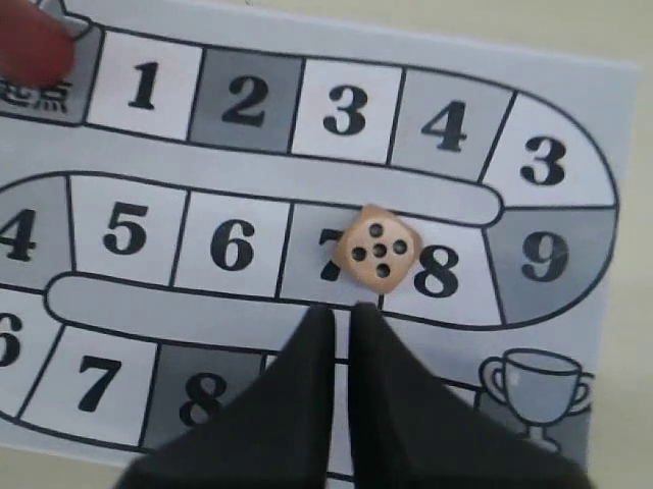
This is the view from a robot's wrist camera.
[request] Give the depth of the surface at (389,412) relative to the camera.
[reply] approx. 0.071 m
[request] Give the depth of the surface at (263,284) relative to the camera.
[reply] approx. 0.223 m
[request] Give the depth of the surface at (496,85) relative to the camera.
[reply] approx. 0.228 m
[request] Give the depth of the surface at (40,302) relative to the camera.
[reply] approx. 0.224 m
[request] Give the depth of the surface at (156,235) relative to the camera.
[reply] approx. 0.226 m
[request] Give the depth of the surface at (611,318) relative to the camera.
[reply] approx. 0.219 m
